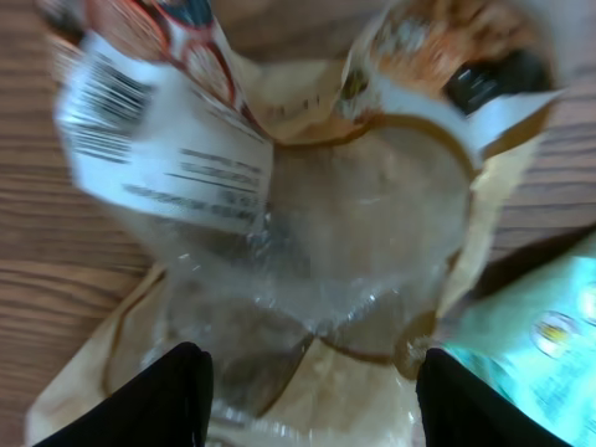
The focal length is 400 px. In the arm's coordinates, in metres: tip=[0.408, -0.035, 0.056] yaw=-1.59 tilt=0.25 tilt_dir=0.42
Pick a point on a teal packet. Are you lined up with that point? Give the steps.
Teal packet: pixel (585, 340)
Spot straight below the gripper: (325, 285)
Offset right in the picture ≈ 0.077 m
Offset up in the picture ≈ -0.005 m
Picture right, in the arm's axes = (cos(yaw), sin(yaw)) = (cos(-1.59), sin(-1.59)) = (-0.019, -1.000)
Picture up, in the arm's axes = (-sin(yaw), cos(yaw)) = (1.000, -0.019)
Move = offset right × picture right + offset up × picture up = 0.077 × (-0.019, -1.000) + (-0.005) × (1.000, -0.019) = (-0.006, -0.077) m
New position = tip + move = (0.408, -0.035) + (-0.006, -0.077) = (0.402, -0.112) m
Length of the move = √((-0.006)² + (-0.077)²) = 0.077 m
Lined up (within 0.02 m)? 0.077 ≥ 0.02, so no
